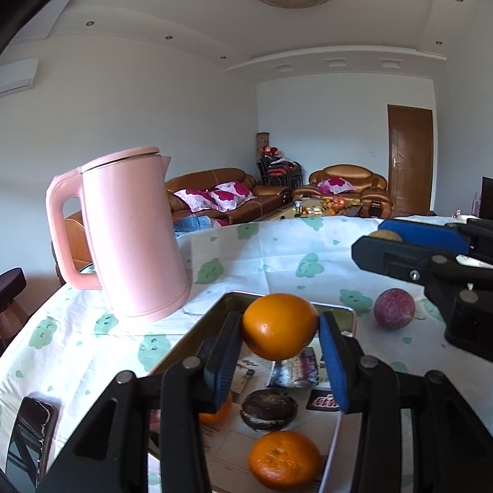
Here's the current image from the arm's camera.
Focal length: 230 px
Which of the orange at column 279, row 322 or the pink kettle does not have the other one to its right, from the camera's view?
the orange
Starting at the camera, which would the arm touch after the longer straight move, the orange at column 279, row 322 or the pink kettle?
the pink kettle
If the orange at column 279, row 322 is going to bump into the pink kettle by moving sideways, it has to move which way in the picture, left or right?
left
